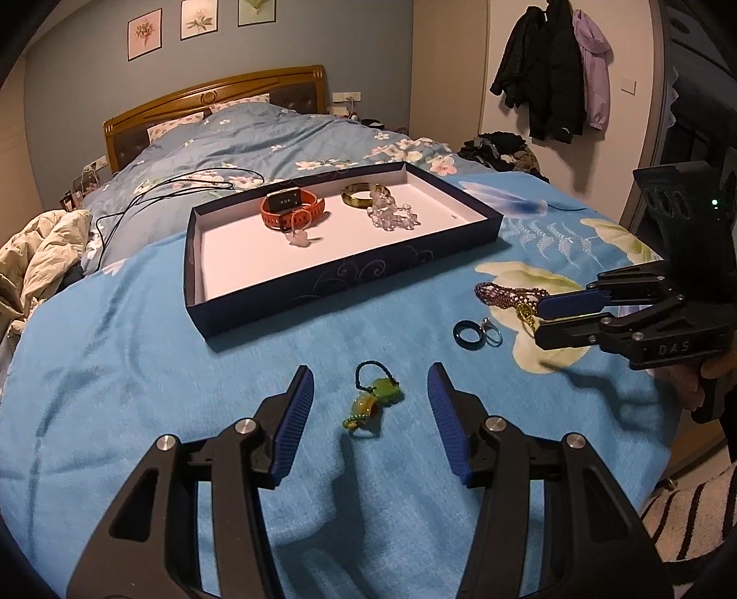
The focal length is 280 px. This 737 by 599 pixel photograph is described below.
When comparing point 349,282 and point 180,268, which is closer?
point 349,282

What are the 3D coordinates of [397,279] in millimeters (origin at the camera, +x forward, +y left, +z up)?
(231, -22, 15)

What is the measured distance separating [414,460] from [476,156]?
1845 millimetres

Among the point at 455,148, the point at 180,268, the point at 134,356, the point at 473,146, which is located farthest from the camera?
the point at 455,148

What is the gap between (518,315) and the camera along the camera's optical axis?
0.664 feet

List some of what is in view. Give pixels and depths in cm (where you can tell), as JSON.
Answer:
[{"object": "green pendant", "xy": [371, 402], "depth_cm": 14.0}, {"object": "gold bangle", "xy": [366, 195]}, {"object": "beige jacket", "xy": [42, 258]}, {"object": "black ring", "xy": [468, 333]}, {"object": "clear bead bracelet", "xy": [392, 217]}, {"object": "dark blue tray", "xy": [350, 277], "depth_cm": 21.3}]

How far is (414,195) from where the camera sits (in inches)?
14.22

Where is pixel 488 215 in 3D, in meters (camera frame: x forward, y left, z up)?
(0.282, -0.130, 0.090)

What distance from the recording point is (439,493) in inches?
4.39

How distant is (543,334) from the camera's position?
15.6cm

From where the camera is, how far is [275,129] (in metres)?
1.14

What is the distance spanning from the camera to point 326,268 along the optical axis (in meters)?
0.20

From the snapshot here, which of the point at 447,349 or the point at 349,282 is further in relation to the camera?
the point at 349,282

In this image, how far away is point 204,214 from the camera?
28.4 centimetres

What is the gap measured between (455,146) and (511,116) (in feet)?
2.07

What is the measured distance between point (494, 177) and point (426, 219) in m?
0.26

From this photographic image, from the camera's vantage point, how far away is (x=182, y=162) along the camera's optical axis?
73.8 cm

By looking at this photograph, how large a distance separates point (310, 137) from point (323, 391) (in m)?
1.24
